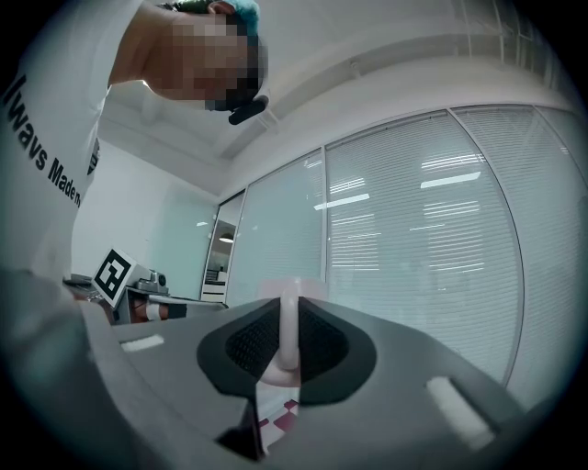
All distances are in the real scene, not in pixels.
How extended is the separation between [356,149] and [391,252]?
0.839m

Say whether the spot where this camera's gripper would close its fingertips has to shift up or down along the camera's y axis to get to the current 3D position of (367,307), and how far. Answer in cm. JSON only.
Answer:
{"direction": "down", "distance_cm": 34.1}

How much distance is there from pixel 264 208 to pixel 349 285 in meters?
1.092

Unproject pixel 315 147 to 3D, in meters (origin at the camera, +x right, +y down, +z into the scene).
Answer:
(0.205, -0.831, 1.212)

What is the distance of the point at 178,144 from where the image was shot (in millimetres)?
1935

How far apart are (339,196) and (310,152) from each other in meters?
0.635

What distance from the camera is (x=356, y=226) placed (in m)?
0.798

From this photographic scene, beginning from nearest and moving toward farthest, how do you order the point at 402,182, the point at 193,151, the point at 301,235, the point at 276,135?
the point at 402,182, the point at 301,235, the point at 276,135, the point at 193,151

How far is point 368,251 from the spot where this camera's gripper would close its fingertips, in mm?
741

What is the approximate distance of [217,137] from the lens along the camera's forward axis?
7.150 feet

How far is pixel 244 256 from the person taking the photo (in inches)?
55.29

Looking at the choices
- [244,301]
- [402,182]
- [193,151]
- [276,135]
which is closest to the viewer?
[402,182]

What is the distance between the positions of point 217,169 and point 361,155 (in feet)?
8.983

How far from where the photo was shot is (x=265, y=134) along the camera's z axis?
2108 mm

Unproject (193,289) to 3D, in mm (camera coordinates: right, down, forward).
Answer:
(-1703, 958, 1942)

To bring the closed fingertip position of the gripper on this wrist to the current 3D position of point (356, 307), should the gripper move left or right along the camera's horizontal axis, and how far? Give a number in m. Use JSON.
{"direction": "right", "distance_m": 0.339}

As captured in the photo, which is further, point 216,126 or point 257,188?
point 216,126

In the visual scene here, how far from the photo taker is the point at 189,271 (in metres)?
1.949

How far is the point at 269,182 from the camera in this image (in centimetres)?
152.2

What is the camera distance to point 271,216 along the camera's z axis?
131.3cm

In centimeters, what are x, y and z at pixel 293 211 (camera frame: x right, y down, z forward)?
(-0.8, -17.9, 114.6)

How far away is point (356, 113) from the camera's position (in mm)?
1022

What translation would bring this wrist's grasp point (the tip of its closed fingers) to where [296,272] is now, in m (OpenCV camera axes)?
(0.020, 0.222, 0.843)

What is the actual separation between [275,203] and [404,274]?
1180mm

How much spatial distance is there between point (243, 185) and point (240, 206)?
1.014 feet
